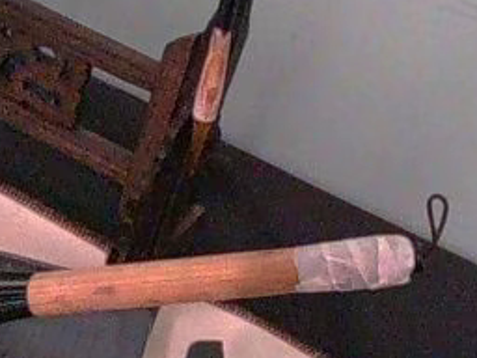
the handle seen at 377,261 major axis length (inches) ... 4.5
